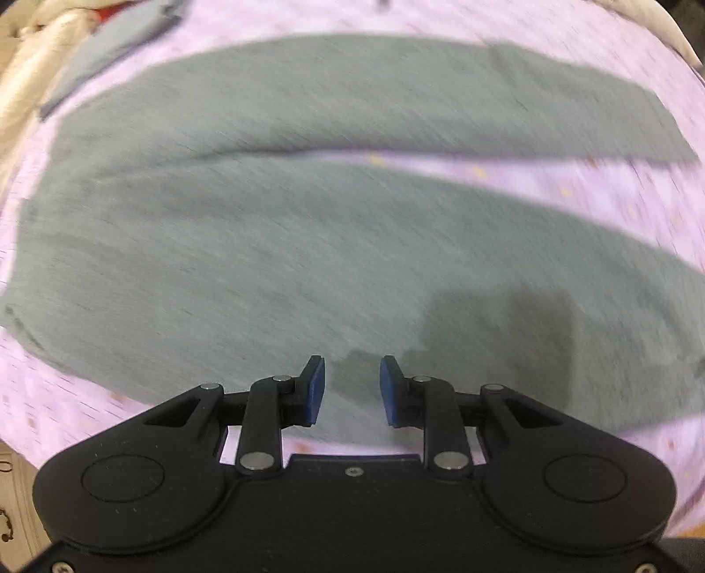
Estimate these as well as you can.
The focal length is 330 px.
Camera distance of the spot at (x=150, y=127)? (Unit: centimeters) 27.1 centimeters
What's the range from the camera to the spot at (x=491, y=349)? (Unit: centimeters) 20.1 centimeters
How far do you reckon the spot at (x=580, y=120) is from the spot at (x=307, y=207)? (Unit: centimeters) 30.9 centimeters
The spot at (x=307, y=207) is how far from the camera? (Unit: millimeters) 227 millimeters
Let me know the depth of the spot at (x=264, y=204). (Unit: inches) 9.0 inches
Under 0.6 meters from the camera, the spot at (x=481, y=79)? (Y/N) Y
